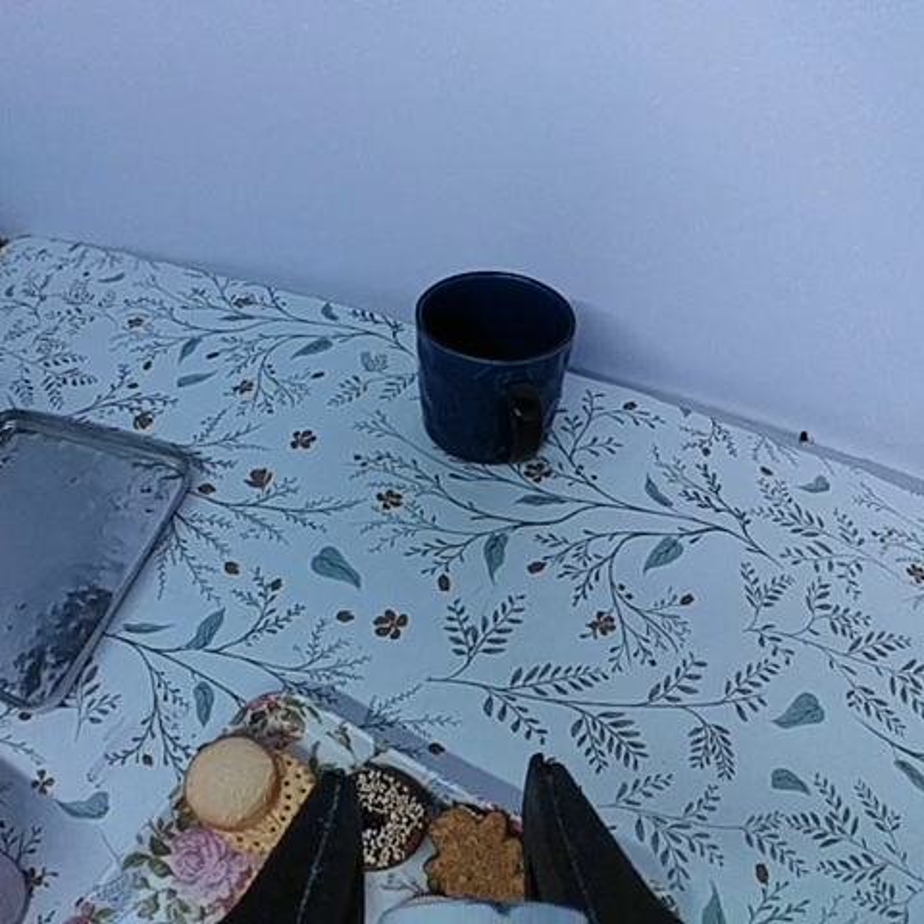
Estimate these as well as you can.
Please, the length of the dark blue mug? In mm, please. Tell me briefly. Around 113 millimetres long.
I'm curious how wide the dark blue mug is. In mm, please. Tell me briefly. About 80 millimetres.
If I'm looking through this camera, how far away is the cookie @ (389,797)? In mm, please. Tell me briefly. The cookie @ (389,797) sits about 242 millimetres away.
